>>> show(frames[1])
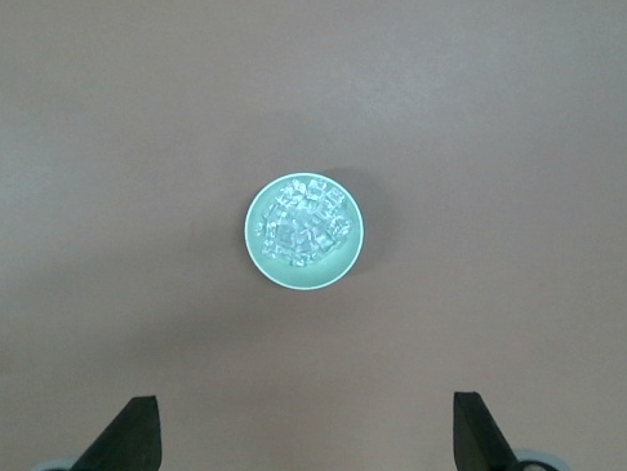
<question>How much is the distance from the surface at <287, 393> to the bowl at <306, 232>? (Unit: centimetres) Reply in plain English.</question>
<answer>About 22.1 centimetres, straight-line.</answer>
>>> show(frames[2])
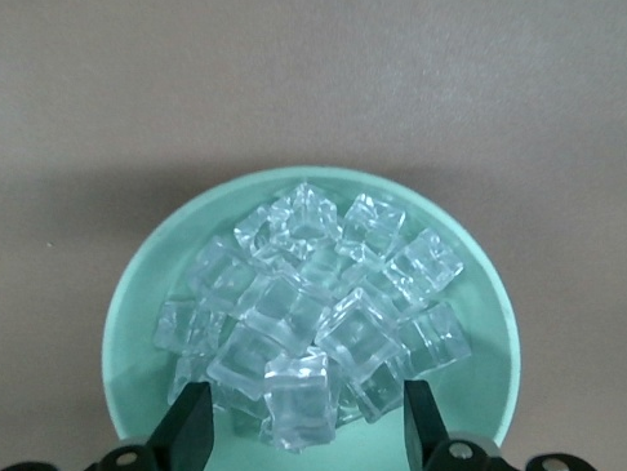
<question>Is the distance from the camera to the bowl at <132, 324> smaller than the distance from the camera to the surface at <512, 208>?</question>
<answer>Yes.</answer>
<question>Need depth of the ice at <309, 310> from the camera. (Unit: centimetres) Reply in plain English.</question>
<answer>18.5 centimetres, roughly.</answer>
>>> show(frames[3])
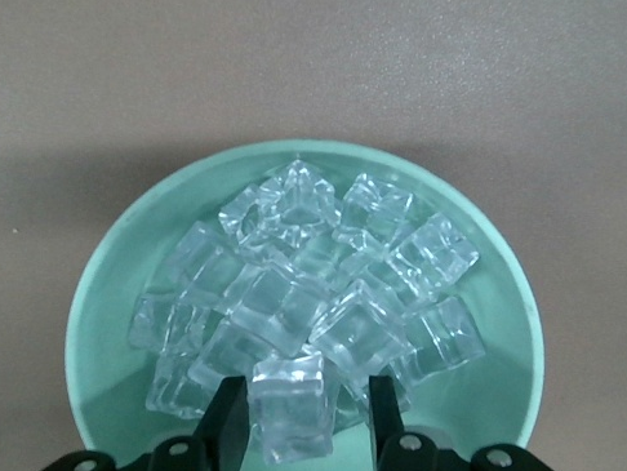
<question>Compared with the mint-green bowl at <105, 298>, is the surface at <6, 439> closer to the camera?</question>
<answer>No.</answer>
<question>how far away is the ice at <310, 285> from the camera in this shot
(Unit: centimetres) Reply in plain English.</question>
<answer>Depth: 15.9 centimetres.</answer>
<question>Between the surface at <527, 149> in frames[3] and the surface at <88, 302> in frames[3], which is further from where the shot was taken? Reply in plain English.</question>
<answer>I think the surface at <527, 149> in frames[3].</answer>
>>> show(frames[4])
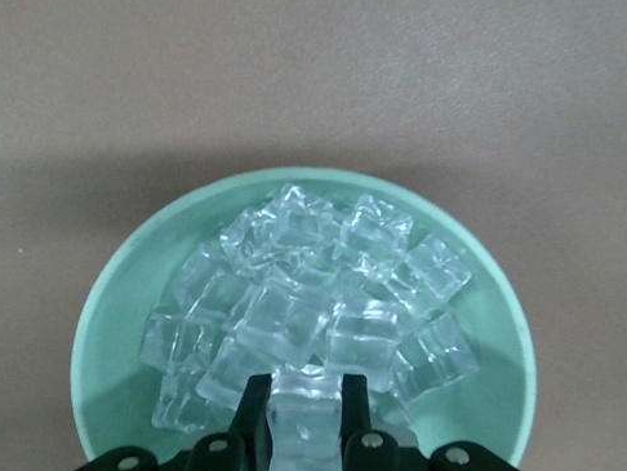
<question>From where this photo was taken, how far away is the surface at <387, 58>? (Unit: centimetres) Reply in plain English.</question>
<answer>17.7 centimetres or so.</answer>
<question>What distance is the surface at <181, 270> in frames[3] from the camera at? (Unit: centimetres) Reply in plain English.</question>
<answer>I'd estimate 16.5 centimetres.</answer>
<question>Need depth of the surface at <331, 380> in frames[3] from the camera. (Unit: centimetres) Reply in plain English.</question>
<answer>Looks like 15.9 centimetres.</answer>
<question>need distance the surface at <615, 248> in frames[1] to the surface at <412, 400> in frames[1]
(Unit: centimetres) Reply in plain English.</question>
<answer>Around 32.3 centimetres.</answer>
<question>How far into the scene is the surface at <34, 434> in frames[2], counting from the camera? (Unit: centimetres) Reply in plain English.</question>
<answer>It's 23.1 centimetres away.</answer>
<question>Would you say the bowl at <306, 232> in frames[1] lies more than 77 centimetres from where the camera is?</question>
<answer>No.</answer>
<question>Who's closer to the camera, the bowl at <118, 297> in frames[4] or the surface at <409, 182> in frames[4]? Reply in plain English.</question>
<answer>The bowl at <118, 297> in frames[4], I think.</answer>
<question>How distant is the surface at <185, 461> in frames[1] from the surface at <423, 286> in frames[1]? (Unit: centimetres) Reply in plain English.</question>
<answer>It comes to 39.5 centimetres.</answer>
